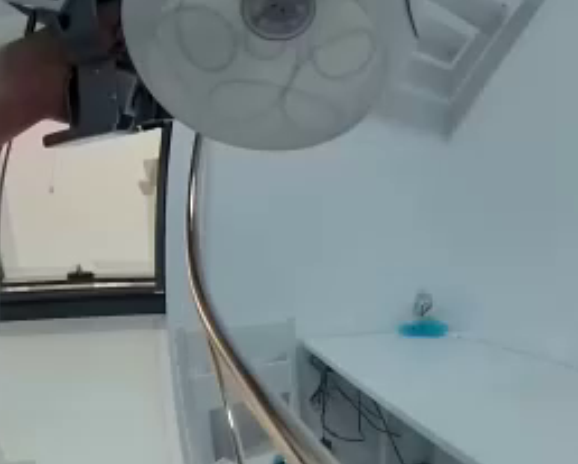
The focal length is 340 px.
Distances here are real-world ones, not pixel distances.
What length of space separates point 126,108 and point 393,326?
1.15 meters

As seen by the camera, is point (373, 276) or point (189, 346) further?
point (373, 276)

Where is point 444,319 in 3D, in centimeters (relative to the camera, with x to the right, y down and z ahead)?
(60.4, 32.5, 119.4)

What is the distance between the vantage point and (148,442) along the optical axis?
1.25 m

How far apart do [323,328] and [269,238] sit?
1.147 feet

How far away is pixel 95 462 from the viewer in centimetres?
118.2

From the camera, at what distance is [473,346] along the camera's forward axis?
92.8 centimetres

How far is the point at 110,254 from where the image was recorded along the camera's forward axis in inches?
59.39

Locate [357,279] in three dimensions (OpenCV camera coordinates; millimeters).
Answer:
(236, 160, 1171)

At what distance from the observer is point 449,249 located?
124.0 cm

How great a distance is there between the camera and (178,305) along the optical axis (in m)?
0.98

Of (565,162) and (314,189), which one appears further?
(314,189)

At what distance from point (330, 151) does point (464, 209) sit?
1.759 feet

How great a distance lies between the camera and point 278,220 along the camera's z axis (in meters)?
1.13

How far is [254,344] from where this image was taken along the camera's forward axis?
999mm

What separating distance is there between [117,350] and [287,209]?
0.87m

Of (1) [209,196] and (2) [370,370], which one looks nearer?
(2) [370,370]
